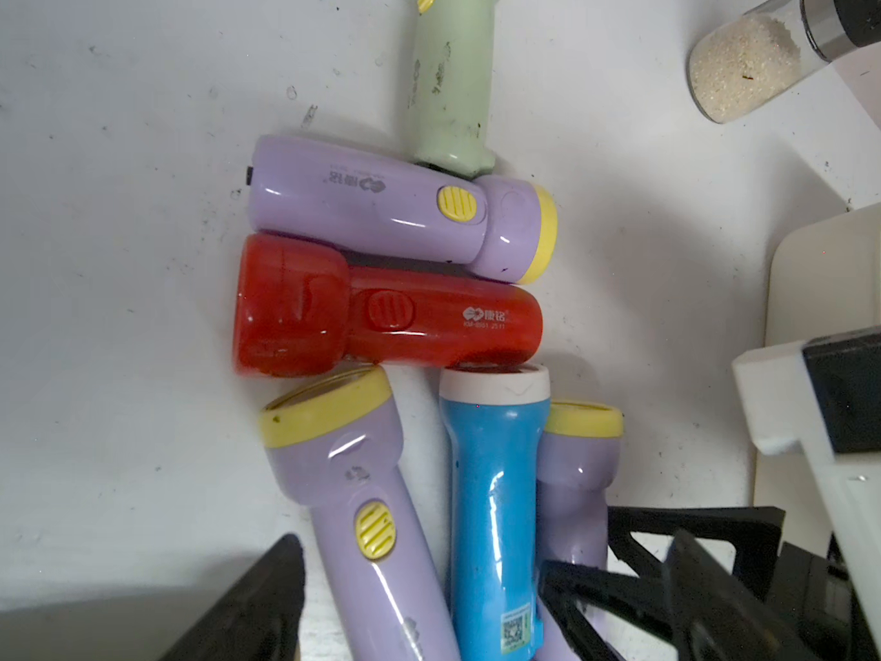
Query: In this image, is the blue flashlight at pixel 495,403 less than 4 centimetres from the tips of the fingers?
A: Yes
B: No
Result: B
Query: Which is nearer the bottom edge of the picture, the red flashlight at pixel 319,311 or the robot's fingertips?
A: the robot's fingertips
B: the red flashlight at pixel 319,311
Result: A
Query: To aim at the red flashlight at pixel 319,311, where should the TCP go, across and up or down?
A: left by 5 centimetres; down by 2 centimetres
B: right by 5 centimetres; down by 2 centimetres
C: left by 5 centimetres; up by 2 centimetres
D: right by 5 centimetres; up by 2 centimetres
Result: C
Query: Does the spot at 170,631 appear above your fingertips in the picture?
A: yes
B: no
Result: B
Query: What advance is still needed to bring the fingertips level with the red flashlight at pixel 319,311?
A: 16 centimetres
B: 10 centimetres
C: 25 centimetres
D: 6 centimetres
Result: D
